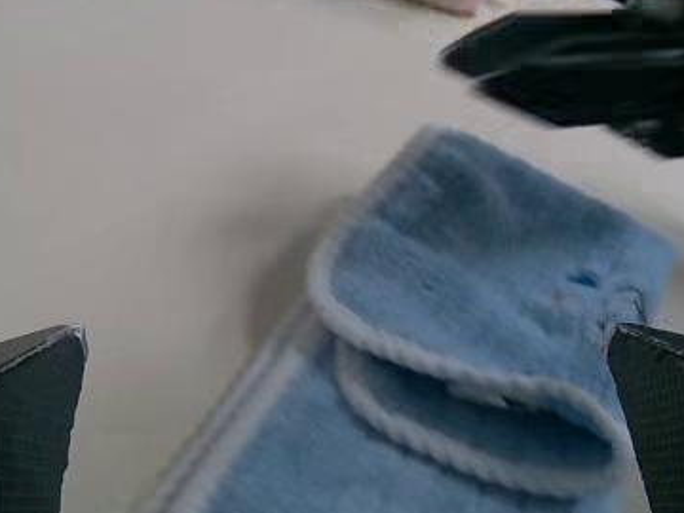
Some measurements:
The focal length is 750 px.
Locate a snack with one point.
snack not visible

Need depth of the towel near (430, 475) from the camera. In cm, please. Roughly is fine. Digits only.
22

